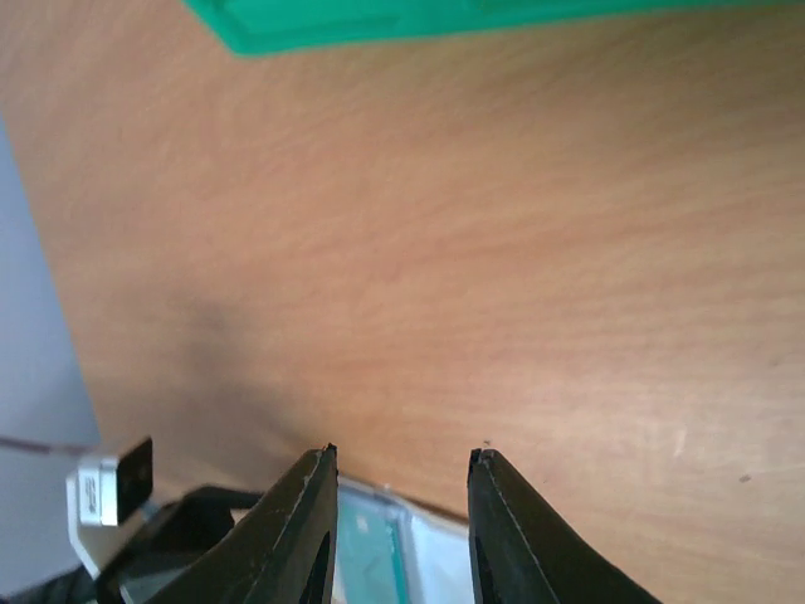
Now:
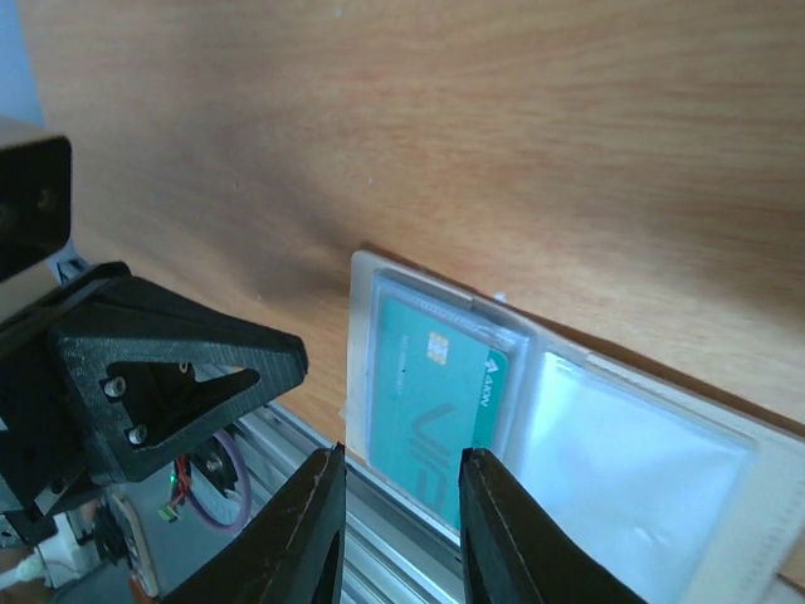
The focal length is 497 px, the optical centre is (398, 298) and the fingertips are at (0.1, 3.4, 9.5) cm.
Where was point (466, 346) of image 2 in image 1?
[374, 521]
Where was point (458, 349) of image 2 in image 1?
[371, 523]
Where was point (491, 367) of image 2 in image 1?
[389, 531]
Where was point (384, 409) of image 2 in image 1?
[346, 568]
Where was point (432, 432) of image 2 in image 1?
[374, 575]
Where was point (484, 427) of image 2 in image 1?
[397, 566]
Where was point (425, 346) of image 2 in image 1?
[356, 524]
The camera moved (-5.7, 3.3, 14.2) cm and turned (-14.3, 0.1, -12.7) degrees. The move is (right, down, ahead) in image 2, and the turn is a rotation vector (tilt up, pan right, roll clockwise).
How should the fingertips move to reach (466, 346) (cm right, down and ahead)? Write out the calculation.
In image 1: (374, 521)
Lens distortion: small
Without the rotation = (374, 521) rotated by (14.3, -0.1, 12.7) degrees = (343, 376)
Shift in x = 343 − 466 = -123 px
Pixels from centre = 343 − 398 = -55 px
Depth = (focal length × move right − pixels from centre × move ahead) / shift = (497 × (-5.7) − (-55) × 14.2) / (-123) = (-2832.9 − (-781)) / (-123) = -2051.9 / (-123) = 16.7 cm
Right of the camera = (x − centre x) × depth / focal length = (466 − 398) × 16.7 / 497 = 2.3 cm
Down from the camera = (y − centre y) × depth / focal length = (346 − 298) × 16.7 / 497 = 1.6 cm
Offset = (right, down, depth) − fingertips = (2.3, 1.6, 16.7) − (0.1, 3.4, 9.5) = (2.2, -1.8, 7.2) cm
Would the fingertips close on that exact spot? no
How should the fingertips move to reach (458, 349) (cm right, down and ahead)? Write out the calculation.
In image 1: (371, 523)
Lens distortion: small
Without the rotation = (371, 523) rotated by (14.3, -0.1, 12.7) degrees = (340, 377)
Shift in x = 340 − 458 = -118 px
Pixels from centre = 340 − 398 = -58 px
Depth = (focal length × move right − pixels from centre × move ahead) / shift = (497 × (-5.7) − (-58) × 14.2) / (-118) = (-2832.9 − (-823.6)) / (-118) = -2009.3 / (-118) = 17.0 cm
Right of the camera = (x − centre x) × depth / focal length = (458 − 398) × 17.0 / 497 = 2.1 cm
Down from the camera = (y − centre y) × depth / focal length = (349 − 298) × 17.0 / 497 = 1.7 cm
Offset = (right, down, depth) − fingertips = (2.1, 1.7, 17.0) − (0.1, 3.4, 9.5) = (2.0, -1.7, 7.5) cm
Would the fingertips close on that exact spot? no
